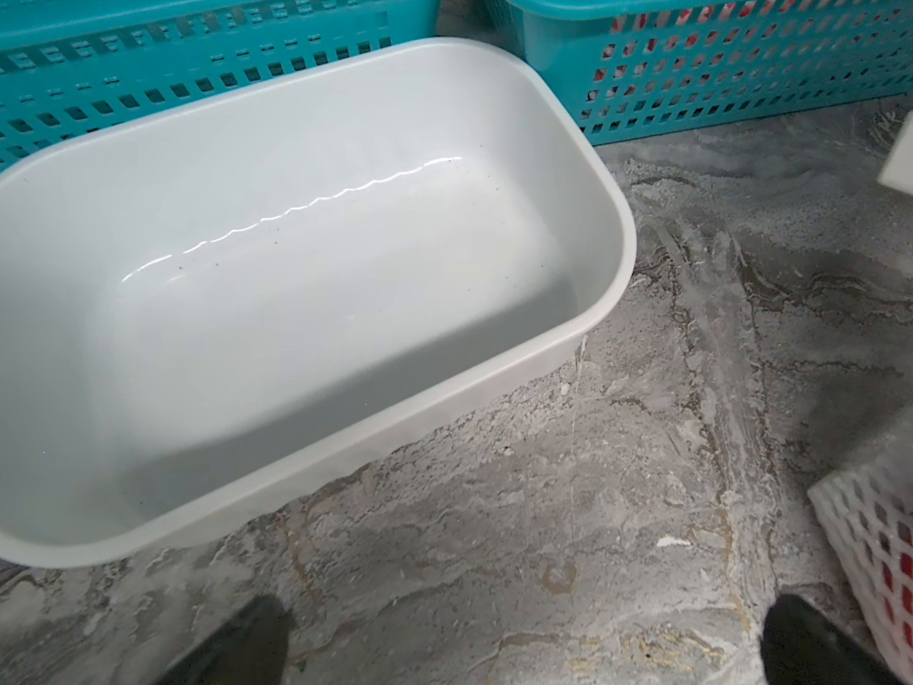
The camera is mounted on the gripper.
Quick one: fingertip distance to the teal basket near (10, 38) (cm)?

24.3 centimeters in a straight line.

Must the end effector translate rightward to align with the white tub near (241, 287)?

no

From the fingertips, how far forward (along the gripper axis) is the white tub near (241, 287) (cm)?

Around 17.1 centimeters forward.

